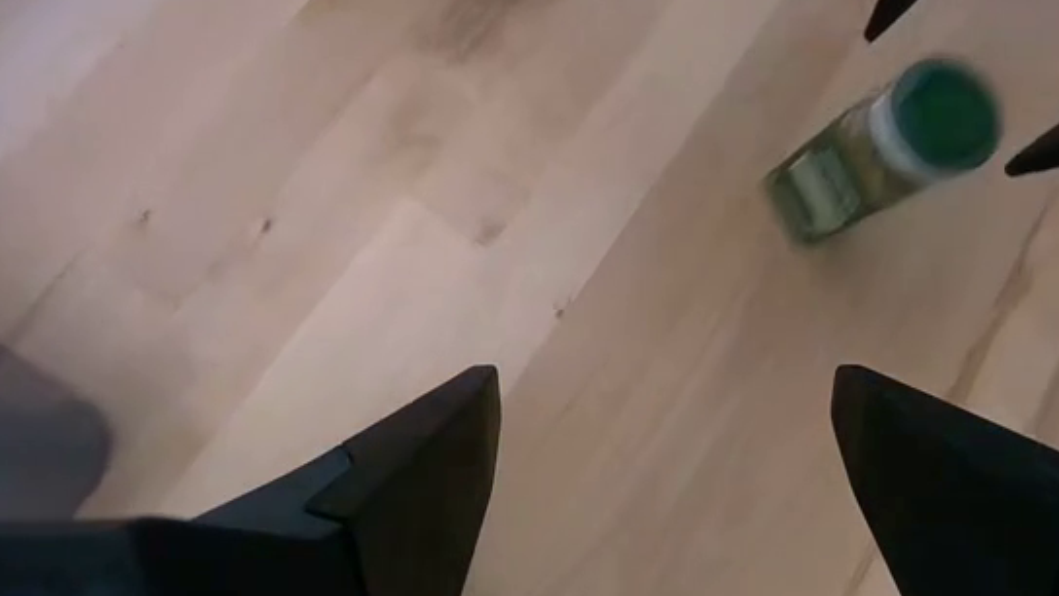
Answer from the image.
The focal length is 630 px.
Let's figure out how wide the green-lidded jar is.
A: 3.9 centimeters B: 1.8 centimeters
A: 3.9 centimeters
depth from camera for the green-lidded jar
A: 31.7 centimeters B: 15.7 centimeters C: 22.3 centimeters D: 11.0 centimeters
C: 22.3 centimeters
How long does the green-lidded jar measure from end to end?
A: 11.3 centimeters B: 5.2 centimeters C: 2.4 centimeters D: 24.5 centimeters
A: 11.3 centimeters
